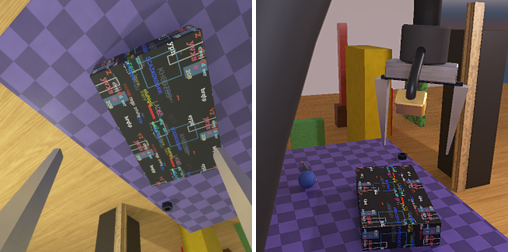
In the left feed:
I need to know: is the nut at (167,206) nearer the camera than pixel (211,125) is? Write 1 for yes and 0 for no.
0
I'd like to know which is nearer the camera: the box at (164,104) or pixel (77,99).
box at (164,104)
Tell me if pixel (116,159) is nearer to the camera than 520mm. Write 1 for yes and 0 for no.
1
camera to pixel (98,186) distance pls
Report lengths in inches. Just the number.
60.5
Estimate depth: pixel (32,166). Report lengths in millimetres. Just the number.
1401
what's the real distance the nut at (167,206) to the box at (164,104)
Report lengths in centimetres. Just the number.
32.0
